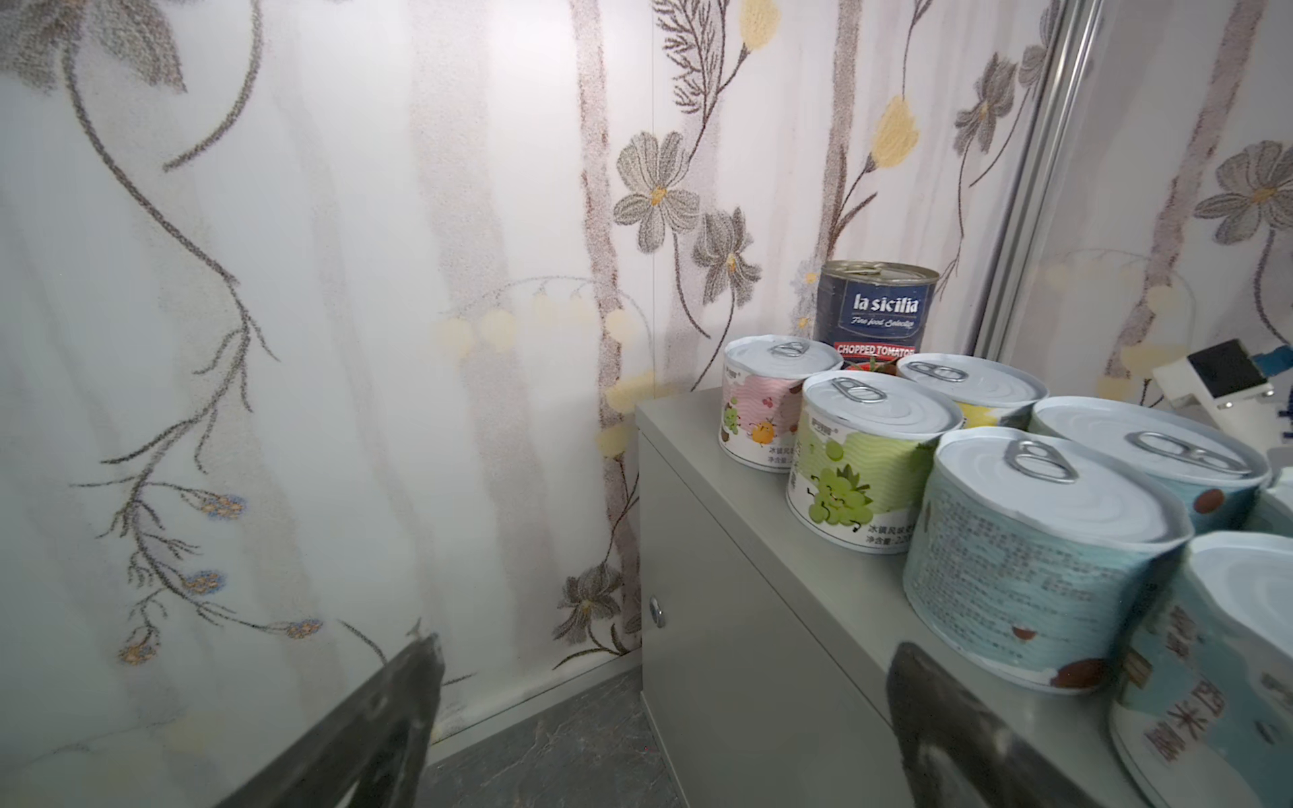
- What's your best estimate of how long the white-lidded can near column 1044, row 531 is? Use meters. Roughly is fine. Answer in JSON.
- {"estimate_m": 0.10}
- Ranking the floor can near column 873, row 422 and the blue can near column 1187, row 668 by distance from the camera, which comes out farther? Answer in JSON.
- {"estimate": "floor can"}
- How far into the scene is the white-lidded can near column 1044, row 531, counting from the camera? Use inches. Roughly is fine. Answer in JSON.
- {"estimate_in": 6}
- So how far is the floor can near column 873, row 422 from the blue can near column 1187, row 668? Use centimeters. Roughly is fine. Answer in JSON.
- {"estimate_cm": 11}
